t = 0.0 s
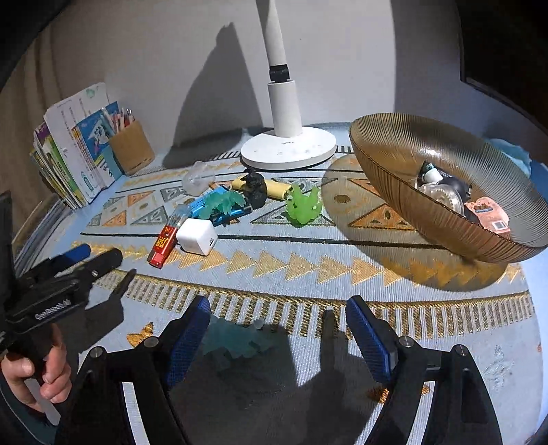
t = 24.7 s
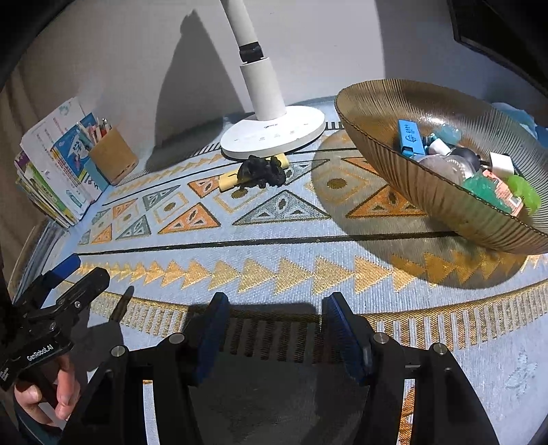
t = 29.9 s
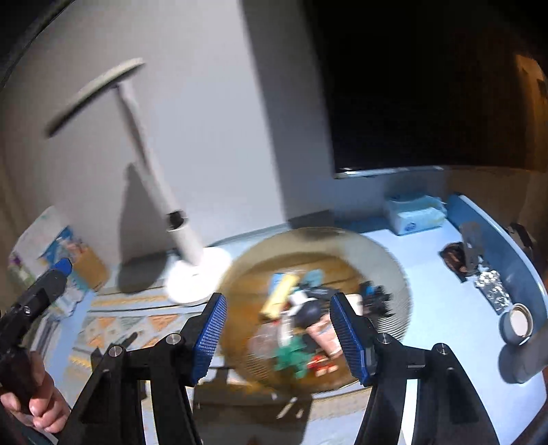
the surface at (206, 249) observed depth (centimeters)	47.7
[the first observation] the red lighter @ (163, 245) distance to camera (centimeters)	19.9
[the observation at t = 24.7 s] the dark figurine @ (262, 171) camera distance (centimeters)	19.9
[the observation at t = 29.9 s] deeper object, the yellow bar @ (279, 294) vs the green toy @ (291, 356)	yellow bar
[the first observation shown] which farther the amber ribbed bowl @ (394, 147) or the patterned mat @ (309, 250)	amber ribbed bowl
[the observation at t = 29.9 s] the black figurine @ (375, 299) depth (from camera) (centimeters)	26.7
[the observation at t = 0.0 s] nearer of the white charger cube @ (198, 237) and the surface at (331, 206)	white charger cube @ (198, 237)
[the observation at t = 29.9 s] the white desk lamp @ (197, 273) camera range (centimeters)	42.0
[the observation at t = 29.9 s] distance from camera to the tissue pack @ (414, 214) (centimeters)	38.6
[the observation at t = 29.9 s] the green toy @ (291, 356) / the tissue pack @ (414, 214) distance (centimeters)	37.9
